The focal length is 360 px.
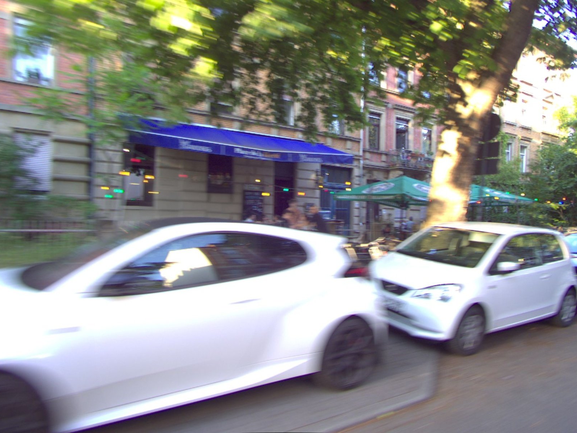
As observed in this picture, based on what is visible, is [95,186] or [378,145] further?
[378,145]

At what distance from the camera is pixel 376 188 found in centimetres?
1320

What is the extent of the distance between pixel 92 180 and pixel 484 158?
12230mm

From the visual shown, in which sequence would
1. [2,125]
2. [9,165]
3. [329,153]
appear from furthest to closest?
[329,153], [2,125], [9,165]

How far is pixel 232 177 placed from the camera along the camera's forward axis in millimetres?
15153

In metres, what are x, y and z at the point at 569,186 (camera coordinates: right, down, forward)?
(12.94, -1.34, 16.42)

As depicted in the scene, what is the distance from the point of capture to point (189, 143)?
11680 millimetres

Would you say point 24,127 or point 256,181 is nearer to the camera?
point 24,127

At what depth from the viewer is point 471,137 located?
680 centimetres

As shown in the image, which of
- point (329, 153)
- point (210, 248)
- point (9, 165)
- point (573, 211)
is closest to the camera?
point (210, 248)

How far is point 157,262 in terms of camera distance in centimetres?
371

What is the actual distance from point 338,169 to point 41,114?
540 inches

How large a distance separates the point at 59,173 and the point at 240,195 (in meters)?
6.58

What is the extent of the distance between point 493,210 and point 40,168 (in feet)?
74.6

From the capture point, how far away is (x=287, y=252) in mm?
3384

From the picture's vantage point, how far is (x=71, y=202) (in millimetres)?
10070

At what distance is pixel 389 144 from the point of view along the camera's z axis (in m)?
20.1

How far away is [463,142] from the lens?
6.80 metres

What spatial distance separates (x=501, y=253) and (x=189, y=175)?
11.0 meters

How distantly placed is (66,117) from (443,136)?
11.9 metres

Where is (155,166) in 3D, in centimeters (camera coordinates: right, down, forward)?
(-513, -185, 1367)

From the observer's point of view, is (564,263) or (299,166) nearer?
(564,263)

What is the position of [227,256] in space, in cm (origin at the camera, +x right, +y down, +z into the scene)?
(-51, 32, 295)
